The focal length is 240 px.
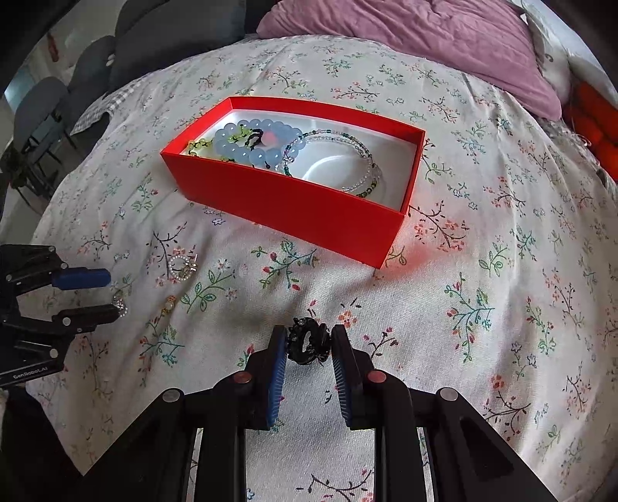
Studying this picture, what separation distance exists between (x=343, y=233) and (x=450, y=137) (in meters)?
0.200

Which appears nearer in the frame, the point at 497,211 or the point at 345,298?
the point at 345,298

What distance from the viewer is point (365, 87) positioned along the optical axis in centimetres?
23.5

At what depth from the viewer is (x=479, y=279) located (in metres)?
0.137

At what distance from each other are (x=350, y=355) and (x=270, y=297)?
6.7cm

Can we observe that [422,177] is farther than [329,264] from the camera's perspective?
Yes

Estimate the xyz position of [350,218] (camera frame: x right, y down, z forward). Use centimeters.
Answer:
(2.1, -2.7, 12.0)

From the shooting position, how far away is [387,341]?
0.128 metres

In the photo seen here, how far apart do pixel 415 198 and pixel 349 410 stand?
166 mm

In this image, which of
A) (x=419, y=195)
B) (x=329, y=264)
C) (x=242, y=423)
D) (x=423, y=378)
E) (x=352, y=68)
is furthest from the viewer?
(x=352, y=68)

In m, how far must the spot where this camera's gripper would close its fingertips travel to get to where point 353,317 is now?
0.027

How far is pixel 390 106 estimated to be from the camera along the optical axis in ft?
0.732

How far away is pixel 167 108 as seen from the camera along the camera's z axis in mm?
272

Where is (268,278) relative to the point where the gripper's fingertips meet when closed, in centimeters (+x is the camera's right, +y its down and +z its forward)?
(-2.8, -3.2, 2.0)

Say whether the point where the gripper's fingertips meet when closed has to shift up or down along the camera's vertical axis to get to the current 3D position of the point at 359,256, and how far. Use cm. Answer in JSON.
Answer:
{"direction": "up", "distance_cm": 4.6}

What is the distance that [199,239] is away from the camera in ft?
0.540

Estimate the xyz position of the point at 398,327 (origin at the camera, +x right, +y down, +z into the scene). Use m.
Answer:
(0.052, 0.033, 0.131)

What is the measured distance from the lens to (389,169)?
0.140 metres

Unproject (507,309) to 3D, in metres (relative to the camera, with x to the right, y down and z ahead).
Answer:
(0.146, 0.028, 0.130)

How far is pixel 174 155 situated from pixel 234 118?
7.4cm

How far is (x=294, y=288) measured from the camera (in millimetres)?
144

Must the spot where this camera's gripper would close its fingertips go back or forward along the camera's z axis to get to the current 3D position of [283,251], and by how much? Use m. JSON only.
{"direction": "forward", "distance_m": 0.027}

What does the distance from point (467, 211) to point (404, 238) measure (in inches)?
2.77

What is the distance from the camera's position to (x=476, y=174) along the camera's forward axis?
7.11 inches

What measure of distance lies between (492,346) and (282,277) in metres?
0.150

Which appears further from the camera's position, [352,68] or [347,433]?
[352,68]

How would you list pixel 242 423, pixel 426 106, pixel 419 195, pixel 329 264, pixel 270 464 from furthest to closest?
pixel 426 106 > pixel 419 195 > pixel 329 264 > pixel 270 464 > pixel 242 423
